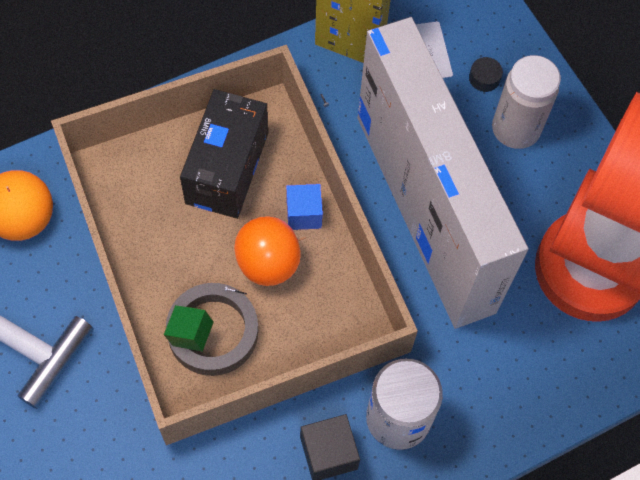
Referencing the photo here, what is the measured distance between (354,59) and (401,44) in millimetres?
225

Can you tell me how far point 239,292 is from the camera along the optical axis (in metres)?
1.301

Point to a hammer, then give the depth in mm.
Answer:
(44,355), 1269 mm

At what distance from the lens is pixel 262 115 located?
4.395 feet

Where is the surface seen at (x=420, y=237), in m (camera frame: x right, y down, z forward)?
(0.119, -0.003, 1.330)

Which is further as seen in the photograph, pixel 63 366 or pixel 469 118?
pixel 469 118

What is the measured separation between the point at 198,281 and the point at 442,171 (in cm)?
33.5

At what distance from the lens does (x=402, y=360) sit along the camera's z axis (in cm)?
119.0

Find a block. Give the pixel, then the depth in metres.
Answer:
[304, 207], 1.331 metres

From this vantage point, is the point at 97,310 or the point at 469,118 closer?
the point at 97,310

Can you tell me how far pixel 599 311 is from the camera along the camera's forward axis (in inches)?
51.16

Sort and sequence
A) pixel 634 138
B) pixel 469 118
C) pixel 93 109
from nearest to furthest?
pixel 634 138 → pixel 93 109 → pixel 469 118

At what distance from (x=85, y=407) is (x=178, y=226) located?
24.4 cm

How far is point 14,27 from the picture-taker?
2.286 m

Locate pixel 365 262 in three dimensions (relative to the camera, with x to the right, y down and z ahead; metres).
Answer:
(0.054, 0.027, 1.337)

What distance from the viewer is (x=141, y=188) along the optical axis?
138.1cm

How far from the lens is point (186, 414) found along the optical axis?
3.921 ft

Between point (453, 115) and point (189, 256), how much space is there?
0.364 metres

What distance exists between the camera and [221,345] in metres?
1.302
